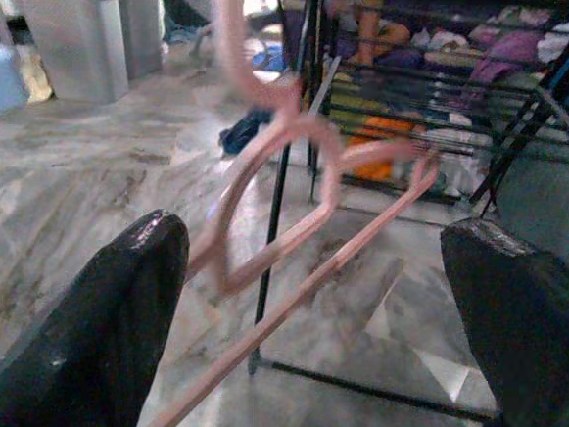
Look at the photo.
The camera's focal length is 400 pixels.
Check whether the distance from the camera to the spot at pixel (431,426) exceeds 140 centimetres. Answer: no
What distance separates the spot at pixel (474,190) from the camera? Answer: Somewhere near 135.2 centimetres.
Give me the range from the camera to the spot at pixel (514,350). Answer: Close to 7.3 centimetres.
